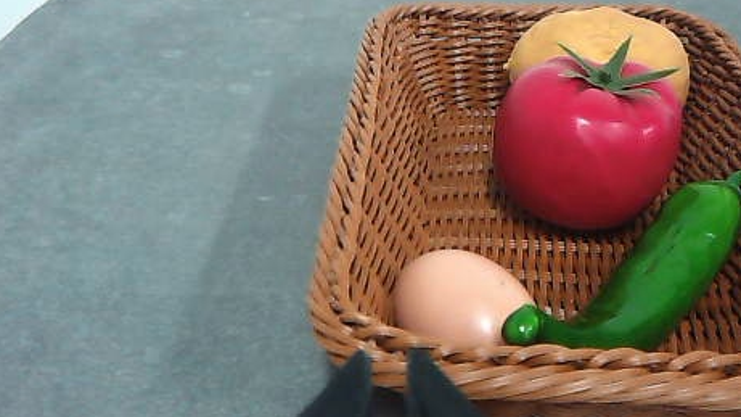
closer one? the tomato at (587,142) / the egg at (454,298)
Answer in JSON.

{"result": "egg"}

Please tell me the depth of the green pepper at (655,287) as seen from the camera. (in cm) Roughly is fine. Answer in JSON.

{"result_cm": 26}

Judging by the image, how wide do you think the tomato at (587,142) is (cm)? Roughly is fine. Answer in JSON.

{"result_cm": 8}

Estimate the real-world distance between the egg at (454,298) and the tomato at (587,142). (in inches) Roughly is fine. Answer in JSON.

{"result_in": 4}

